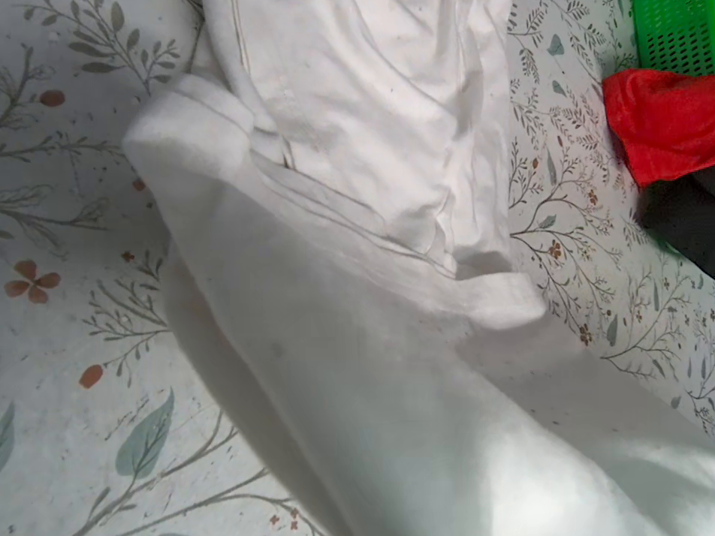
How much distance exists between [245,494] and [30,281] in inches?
4.40

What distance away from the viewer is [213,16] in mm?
242

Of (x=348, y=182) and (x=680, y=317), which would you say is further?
(x=680, y=317)

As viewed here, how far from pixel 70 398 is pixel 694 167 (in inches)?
19.35

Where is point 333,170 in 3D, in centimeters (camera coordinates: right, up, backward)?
(-0.9, 4.6, -26.8)

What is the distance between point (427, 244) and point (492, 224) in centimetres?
6.8

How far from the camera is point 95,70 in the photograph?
0.224 meters

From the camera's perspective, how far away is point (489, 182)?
1.109 ft

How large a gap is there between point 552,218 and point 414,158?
16.3 centimetres

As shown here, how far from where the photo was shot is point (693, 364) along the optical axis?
0.534 m

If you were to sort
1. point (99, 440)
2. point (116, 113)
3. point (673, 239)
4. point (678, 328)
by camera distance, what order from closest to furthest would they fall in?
point (99, 440) → point (116, 113) → point (673, 239) → point (678, 328)

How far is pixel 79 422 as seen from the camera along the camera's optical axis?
202 millimetres

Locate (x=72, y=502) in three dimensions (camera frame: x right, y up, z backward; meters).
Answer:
(-0.096, -0.077, -0.197)

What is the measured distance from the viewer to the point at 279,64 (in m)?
0.258

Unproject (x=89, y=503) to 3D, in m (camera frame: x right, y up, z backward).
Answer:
(-0.092, -0.079, -0.200)

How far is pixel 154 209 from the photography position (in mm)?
228

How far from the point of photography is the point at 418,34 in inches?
12.49

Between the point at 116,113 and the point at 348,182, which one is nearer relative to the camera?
the point at 116,113

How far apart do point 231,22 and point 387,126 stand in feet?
0.300

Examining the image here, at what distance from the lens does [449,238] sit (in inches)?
12.15

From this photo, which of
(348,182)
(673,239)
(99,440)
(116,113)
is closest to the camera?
(99,440)

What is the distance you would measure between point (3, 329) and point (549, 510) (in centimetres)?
18.4
